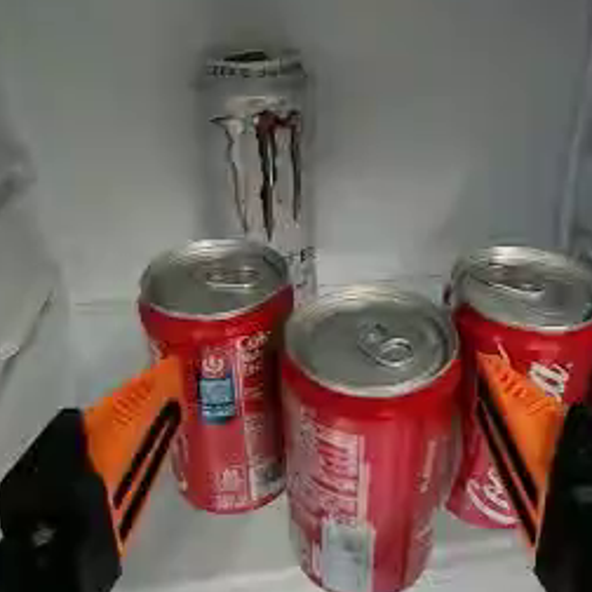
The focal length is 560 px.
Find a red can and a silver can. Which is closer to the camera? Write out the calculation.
Red can: pixel (372, 370), depth ~ 16.5 cm
Silver can: pixel (257, 104), depth ~ 28.7 cm
Comparison: 16.5 < 28.7
Answer: red can
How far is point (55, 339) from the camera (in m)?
0.367
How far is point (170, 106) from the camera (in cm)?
34.2
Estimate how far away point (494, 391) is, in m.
0.170
